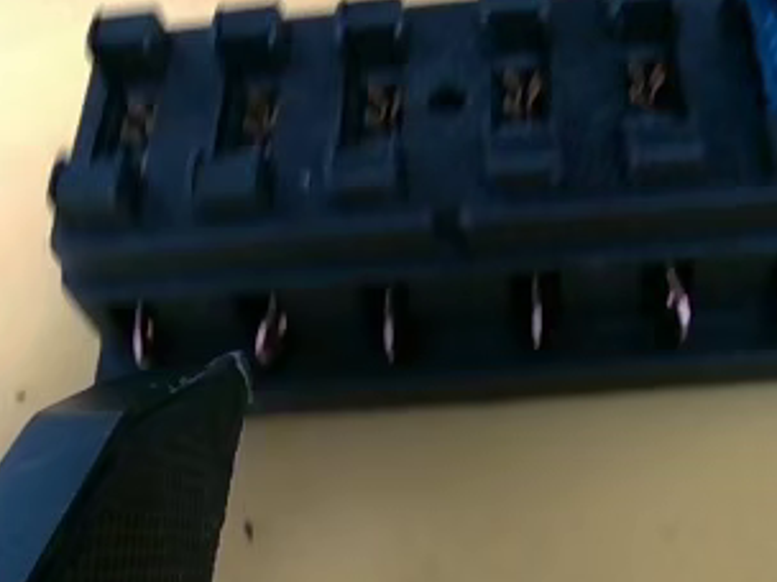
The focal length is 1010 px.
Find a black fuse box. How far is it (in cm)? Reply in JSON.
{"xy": [509, 192], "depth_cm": 10.8}
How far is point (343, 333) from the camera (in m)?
0.119
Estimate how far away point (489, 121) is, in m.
0.115
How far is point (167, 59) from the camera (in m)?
0.127
